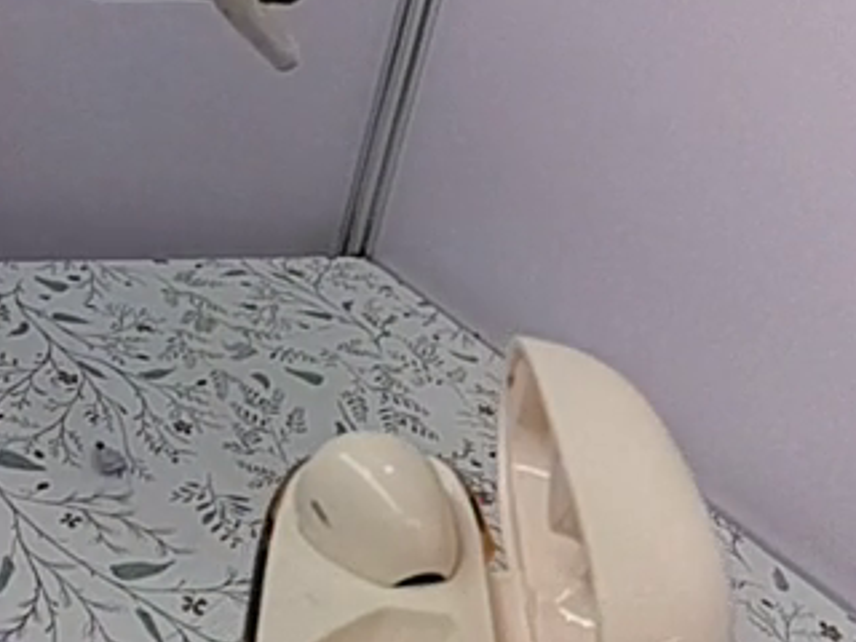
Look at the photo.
- Can you estimate how wide the pale earbud actually is, in inches?
- 0.6 inches
- depth of the pale earbud
Report lengths in inches.
- 3.2 inches
